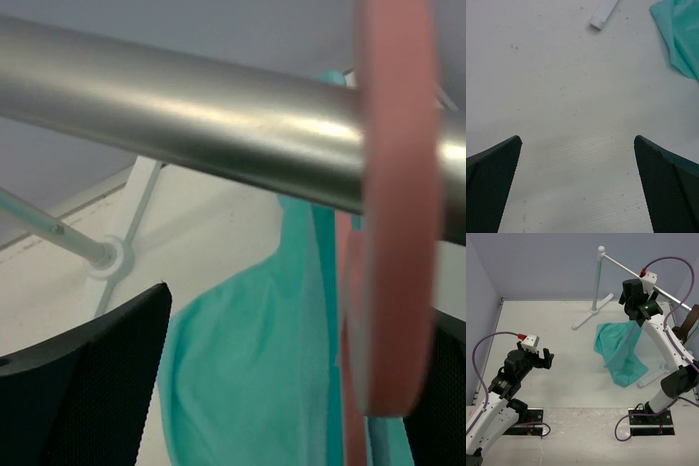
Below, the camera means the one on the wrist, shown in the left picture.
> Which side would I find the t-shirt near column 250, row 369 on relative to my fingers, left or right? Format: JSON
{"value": "left"}
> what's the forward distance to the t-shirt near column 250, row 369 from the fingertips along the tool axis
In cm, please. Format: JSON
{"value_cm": 8.8}
